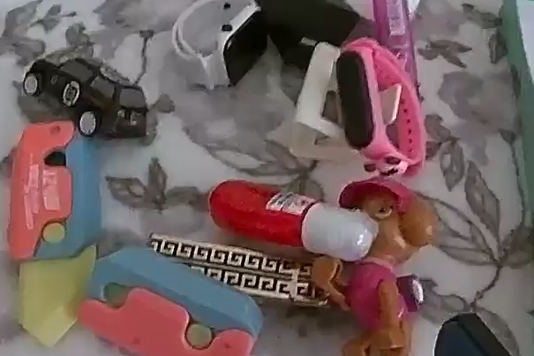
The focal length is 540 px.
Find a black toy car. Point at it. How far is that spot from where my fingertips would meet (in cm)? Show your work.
Where the fingertips would meet: at (202, 304), depth ≈ 13.1 cm
Black toy car: at (109, 108), depth ≈ 25.5 cm
Ahead = object depth - fingertip depth = 25.5 - 13.1 = 12.4 cm
Right of the fingertips ≈ -4.4 cm
Down from the fingertips ≈ -6.1 cm
Straight-line distance = sqrt(ahead^2 + right^2 + down^2) = sqrt(12.4^2 + (-4.4)^2 + (-6.1)^2) = 14.5 cm
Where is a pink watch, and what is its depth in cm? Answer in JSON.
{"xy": [370, 68], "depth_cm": 23.8}
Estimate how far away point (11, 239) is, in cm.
23.5
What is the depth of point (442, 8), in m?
0.324
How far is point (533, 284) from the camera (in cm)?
22.7
